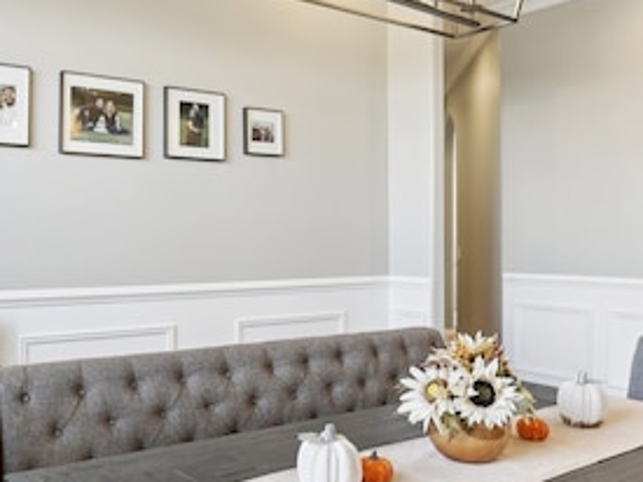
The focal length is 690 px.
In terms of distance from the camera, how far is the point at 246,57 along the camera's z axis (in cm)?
384

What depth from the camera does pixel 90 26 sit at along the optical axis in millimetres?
3192

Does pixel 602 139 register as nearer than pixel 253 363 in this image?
No

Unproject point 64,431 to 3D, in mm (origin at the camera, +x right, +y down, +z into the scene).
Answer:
(-804, 593, 2027)

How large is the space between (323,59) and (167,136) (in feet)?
4.04

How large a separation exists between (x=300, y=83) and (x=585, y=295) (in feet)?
8.23

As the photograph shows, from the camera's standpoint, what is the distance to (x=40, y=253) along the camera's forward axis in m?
3.03

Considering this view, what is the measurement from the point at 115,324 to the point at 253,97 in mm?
1494

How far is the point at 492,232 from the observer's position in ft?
20.6

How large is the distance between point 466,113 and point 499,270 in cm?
150

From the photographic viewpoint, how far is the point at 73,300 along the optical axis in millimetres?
3119

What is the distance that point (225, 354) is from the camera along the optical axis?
2.54 meters

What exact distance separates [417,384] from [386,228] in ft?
9.28

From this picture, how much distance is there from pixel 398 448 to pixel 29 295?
1906 mm

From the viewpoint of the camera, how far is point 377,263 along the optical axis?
4.49 meters

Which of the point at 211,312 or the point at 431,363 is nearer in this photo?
the point at 431,363

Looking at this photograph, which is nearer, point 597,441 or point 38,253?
point 597,441

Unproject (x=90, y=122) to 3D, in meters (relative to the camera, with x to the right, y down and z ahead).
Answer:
(-1.12, -0.57, 3.18)

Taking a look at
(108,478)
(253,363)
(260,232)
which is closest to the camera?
(108,478)

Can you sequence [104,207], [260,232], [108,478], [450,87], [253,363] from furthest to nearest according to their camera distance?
[450,87]
[260,232]
[104,207]
[253,363]
[108,478]

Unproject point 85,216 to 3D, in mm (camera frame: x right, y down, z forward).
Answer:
(-1148, -119, 3173)

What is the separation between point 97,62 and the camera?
321cm

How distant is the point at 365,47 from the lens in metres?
4.46
